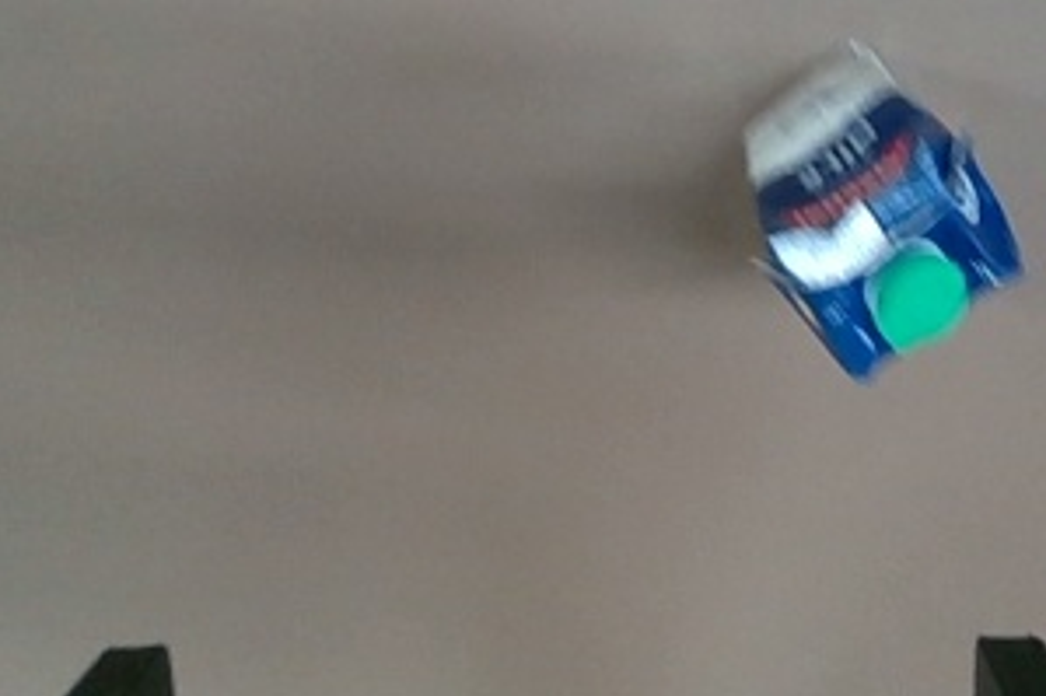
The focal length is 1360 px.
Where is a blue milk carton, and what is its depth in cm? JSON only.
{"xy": [886, 232], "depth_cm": 46.1}
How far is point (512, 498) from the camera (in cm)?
70.0
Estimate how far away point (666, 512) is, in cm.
70.1
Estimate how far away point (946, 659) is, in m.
0.72
